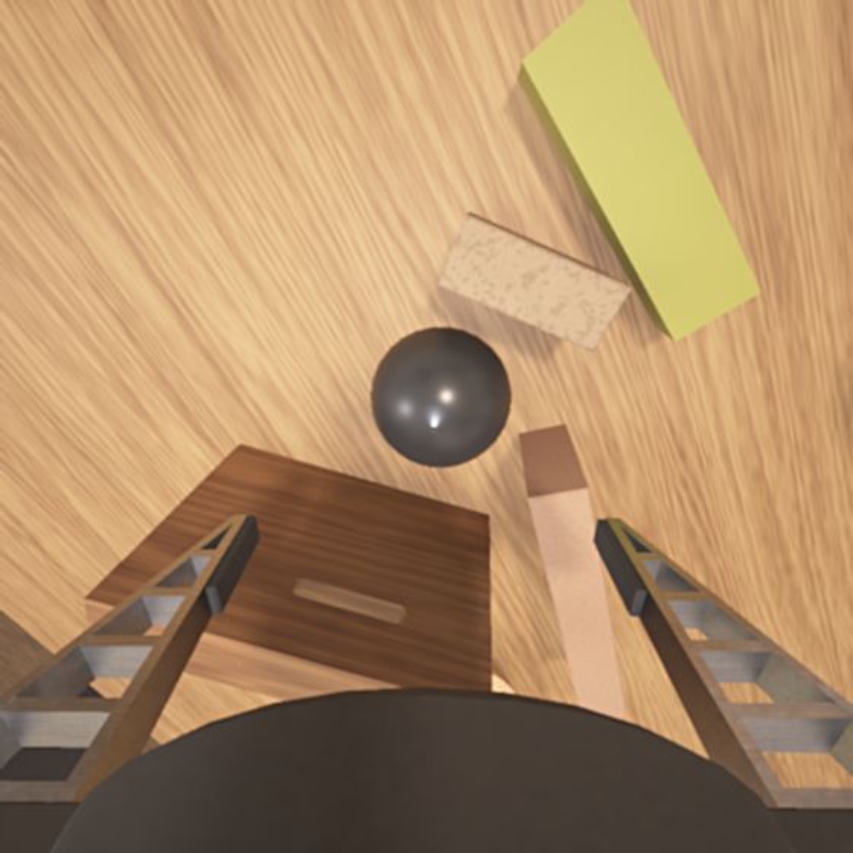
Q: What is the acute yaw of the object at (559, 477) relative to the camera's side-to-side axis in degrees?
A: 73°
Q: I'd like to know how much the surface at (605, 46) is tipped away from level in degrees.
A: 0°
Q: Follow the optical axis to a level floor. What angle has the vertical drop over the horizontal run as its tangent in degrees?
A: 62°
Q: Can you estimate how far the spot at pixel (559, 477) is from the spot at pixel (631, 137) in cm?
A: 12cm
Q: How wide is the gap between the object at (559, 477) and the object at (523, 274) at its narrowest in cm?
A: 5cm
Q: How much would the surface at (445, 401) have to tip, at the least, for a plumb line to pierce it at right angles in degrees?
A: 23°
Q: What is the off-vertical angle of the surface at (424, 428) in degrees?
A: 82°
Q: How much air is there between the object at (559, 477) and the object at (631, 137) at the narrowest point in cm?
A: 6cm
